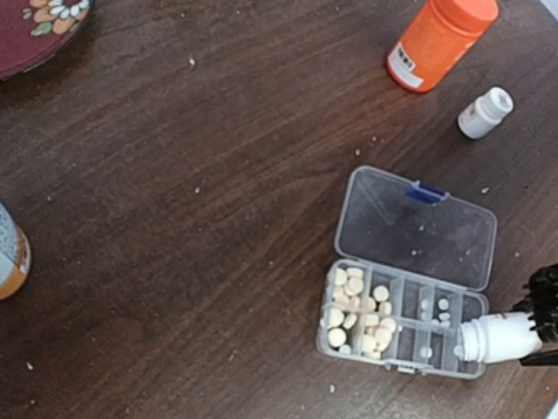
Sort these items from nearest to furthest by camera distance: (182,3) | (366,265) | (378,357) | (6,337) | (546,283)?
(546,283) → (6,337) → (378,357) → (366,265) → (182,3)

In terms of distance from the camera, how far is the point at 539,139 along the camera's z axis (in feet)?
1.421

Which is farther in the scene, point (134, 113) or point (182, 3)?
point (182, 3)

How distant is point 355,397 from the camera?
288mm

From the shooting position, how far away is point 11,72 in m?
0.297

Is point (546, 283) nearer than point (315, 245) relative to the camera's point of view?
Yes

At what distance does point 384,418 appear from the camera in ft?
0.940

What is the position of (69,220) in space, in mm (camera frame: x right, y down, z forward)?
(-140, 5, 288)

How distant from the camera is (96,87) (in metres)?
0.329

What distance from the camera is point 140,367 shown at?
0.265 m

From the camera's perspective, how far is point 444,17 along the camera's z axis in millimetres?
325

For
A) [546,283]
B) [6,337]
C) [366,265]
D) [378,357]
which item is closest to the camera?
[546,283]

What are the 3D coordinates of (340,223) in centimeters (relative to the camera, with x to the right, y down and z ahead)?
(4.4, 1.0, 33.0)

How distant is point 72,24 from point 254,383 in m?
0.305

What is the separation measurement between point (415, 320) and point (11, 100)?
34.4cm

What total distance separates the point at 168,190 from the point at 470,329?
0.728 ft

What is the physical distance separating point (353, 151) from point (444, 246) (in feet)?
0.344

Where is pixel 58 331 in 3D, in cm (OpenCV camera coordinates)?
(-13.9, 7.2, 26.0)

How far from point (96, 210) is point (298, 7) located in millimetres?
261

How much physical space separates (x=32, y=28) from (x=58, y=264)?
0.651 ft

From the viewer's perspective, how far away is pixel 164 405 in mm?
259

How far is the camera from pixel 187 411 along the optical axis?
0.857ft

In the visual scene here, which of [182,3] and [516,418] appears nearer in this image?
[516,418]
